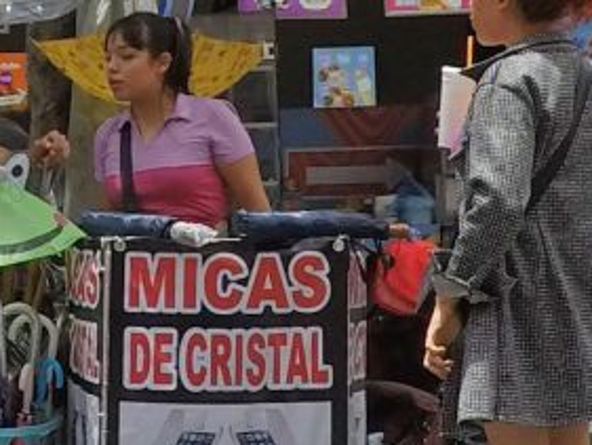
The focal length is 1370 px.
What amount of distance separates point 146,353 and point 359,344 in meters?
0.57

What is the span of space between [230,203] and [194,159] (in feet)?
0.66

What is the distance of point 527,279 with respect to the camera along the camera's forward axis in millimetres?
3382

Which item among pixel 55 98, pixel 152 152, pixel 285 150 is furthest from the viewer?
pixel 285 150

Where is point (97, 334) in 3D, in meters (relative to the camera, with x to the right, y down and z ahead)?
(-0.49, 0.28, 3.40)

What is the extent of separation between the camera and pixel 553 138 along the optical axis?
339 cm

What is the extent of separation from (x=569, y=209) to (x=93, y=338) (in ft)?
3.97

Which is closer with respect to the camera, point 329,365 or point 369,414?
point 329,365

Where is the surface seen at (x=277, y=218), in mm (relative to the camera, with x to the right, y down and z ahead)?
(-48, -10, 3410)

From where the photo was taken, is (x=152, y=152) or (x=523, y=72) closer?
(x=523, y=72)

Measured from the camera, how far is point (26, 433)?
3.49m

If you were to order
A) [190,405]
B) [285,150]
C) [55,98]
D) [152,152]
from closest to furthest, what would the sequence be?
[190,405], [152,152], [55,98], [285,150]

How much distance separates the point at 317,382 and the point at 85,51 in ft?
5.33

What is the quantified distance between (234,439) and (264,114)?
4621 millimetres

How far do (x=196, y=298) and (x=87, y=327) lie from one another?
324 mm

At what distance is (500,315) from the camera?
3.39 m

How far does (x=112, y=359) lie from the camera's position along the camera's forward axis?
3365mm

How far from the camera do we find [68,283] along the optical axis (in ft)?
12.7

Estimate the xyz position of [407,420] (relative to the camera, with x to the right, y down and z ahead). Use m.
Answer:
(0.35, 0.64, 4.46)

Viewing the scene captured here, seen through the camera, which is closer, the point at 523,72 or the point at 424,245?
the point at 523,72

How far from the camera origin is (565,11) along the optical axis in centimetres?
353

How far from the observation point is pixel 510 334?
3382mm

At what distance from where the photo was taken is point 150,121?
4038mm
